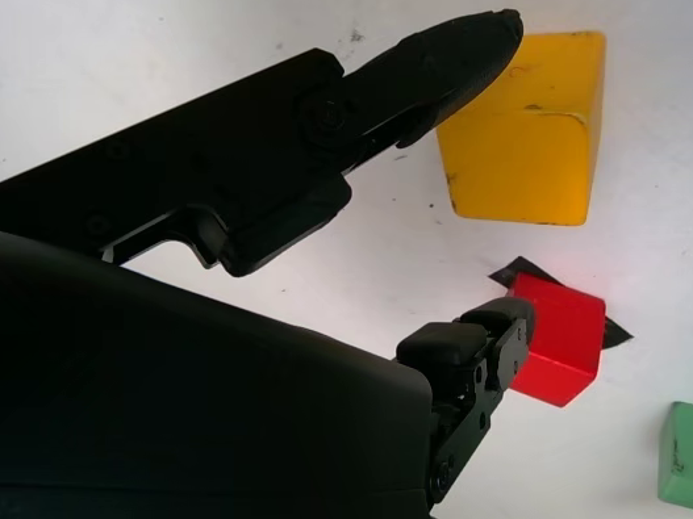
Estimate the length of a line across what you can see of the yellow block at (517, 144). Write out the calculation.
Physical size: about 6.2 cm
Edge pixels: (513, 220), (525, 37)
Apparent size = sqrt((525 - 513)^2 + (220 - 37)^2) = 183 px
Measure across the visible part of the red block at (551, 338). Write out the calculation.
Physical size: about 6.2 cm
Edge pixels: (541, 399), (561, 285)
Apparent size = sqrt((561 - 541)^2 + (399 - 285)^2) = 116 px
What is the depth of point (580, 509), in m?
0.523
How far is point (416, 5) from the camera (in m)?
0.190
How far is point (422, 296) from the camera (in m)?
0.332
